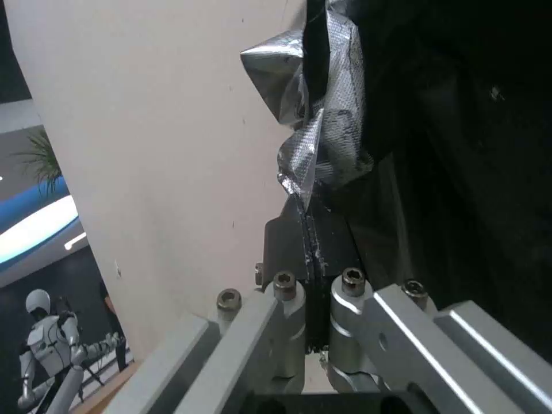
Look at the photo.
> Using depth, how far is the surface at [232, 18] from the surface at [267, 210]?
Close to 207 mm.
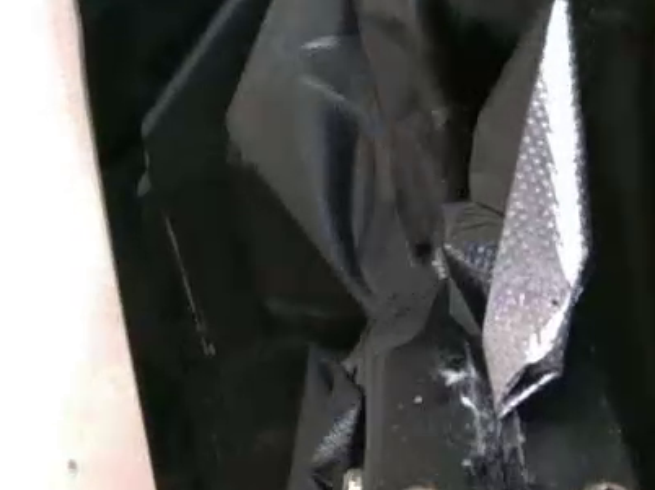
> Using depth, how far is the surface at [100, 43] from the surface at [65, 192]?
Close to 48 mm.
